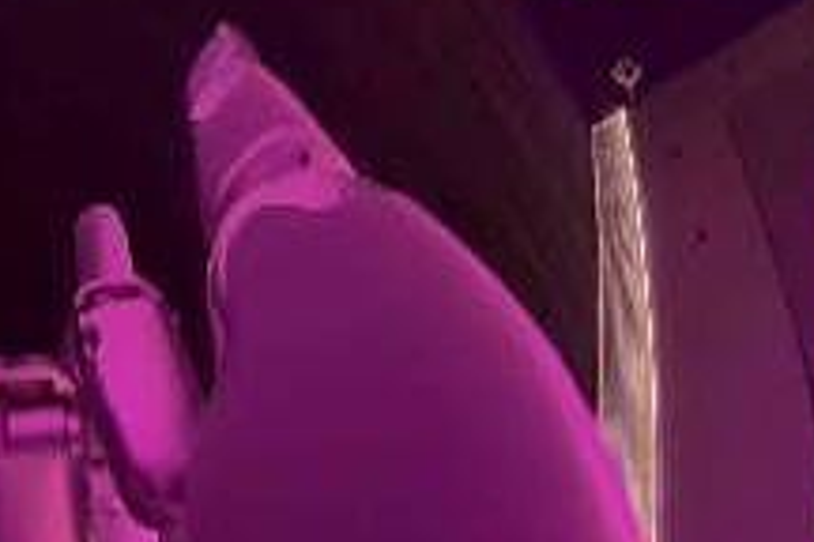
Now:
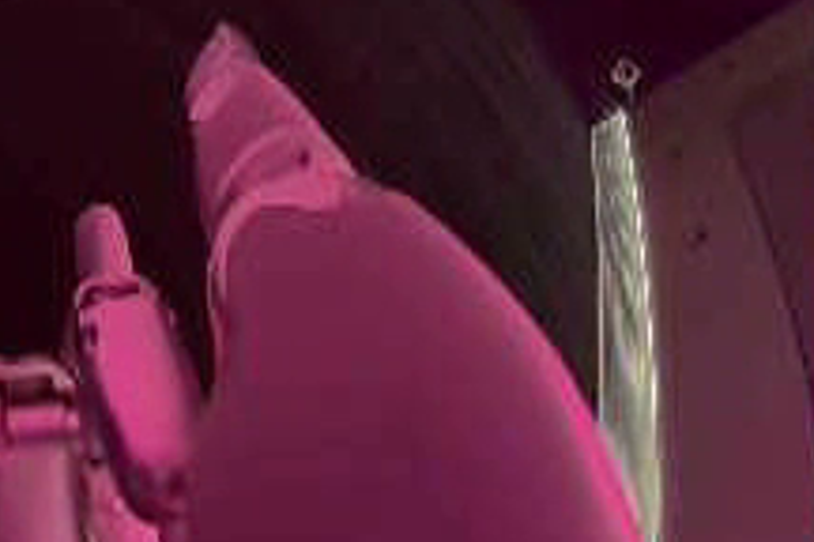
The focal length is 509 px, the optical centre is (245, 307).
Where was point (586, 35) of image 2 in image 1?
[585, 36]
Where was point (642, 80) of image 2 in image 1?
[642, 79]
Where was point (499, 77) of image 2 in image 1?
[498, 76]
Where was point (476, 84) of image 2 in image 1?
[475, 83]
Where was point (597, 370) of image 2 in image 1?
[597, 369]
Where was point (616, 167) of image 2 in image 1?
[615, 164]
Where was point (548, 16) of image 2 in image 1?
[547, 15]
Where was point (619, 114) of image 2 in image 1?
[619, 113]
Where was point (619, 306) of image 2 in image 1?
[619, 304]
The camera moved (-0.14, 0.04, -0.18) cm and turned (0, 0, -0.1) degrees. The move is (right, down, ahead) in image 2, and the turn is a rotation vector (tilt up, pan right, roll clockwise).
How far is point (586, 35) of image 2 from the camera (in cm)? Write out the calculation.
In image 1: (585, 36)
Lens distortion: too large to triangulate
Depth ≈ 202.8 cm
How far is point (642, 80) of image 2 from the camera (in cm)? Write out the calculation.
In image 1: (642, 79)
Lens distortion: too large to triangulate
Depth ≈ 195.9 cm
